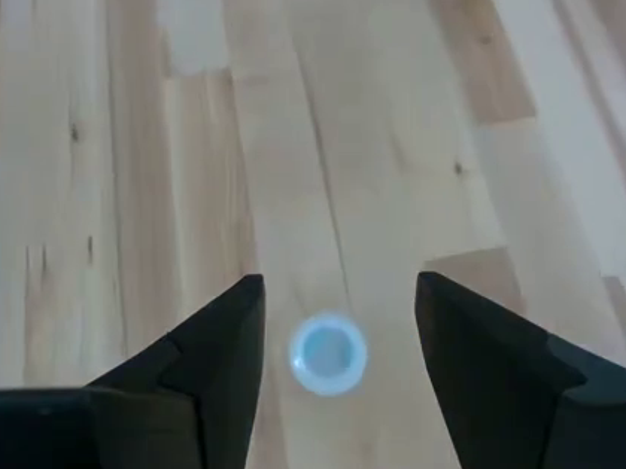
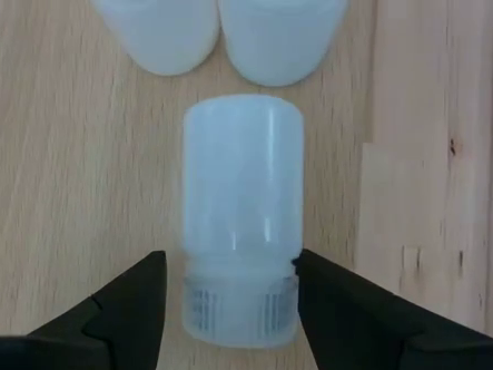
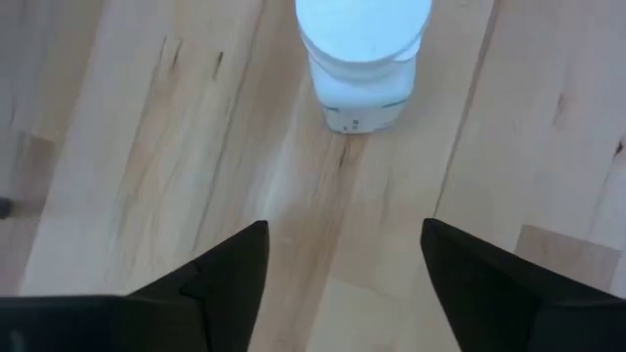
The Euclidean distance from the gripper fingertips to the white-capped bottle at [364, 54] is 2 inches.
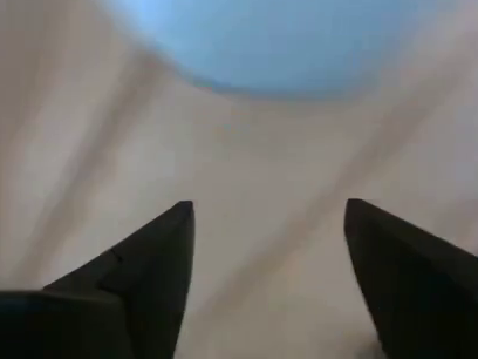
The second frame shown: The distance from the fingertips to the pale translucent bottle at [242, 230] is 1 inch.
